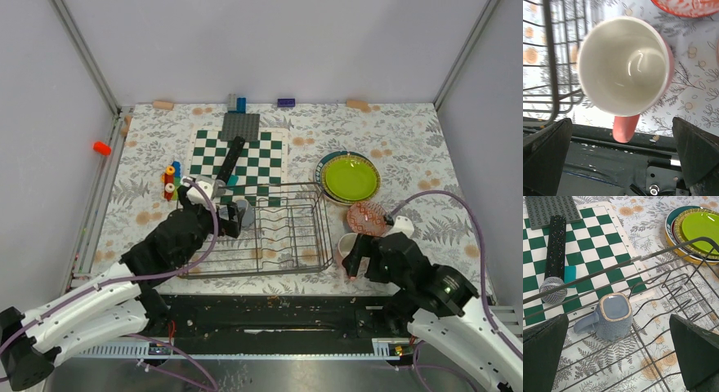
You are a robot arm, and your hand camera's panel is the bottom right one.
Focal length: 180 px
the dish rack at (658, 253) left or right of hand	right
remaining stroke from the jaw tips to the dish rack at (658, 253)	18 cm
